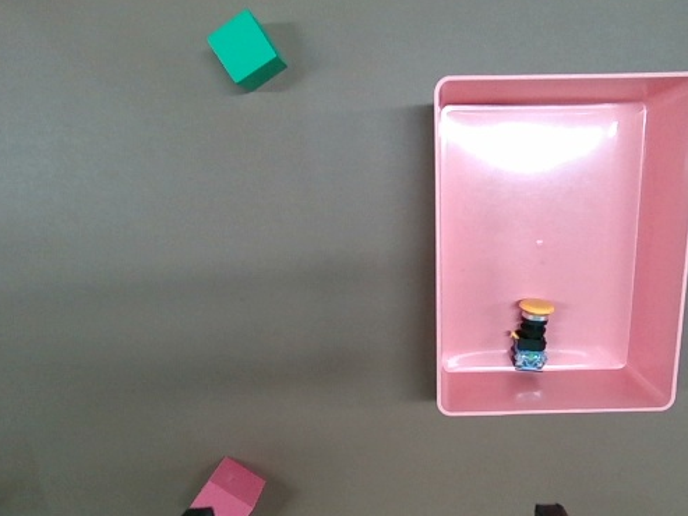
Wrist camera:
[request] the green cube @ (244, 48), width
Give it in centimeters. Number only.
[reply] 5.1
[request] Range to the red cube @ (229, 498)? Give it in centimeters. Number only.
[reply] 61.6
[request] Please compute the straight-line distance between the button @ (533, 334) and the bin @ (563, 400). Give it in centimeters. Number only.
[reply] 8.0
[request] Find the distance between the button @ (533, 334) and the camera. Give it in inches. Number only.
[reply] 23.6
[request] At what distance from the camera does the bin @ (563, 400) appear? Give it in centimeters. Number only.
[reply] 56.8
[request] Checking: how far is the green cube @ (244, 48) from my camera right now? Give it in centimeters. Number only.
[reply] 50.9
